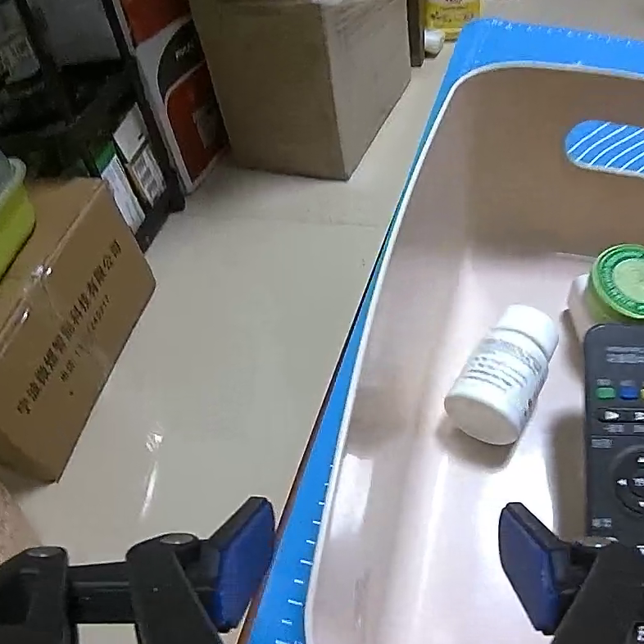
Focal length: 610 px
Operator: In the camera image, which way should you move to go from the white pill bottle seen at <503, 372> toward the black remote, left or right?
Robot: right
Operator: A cursor meant for the white pill bottle seen at <503, 372> was placed on the black remote by mistake. Which direction, as seen in this photo, corrects it: left or right?
Robot: left
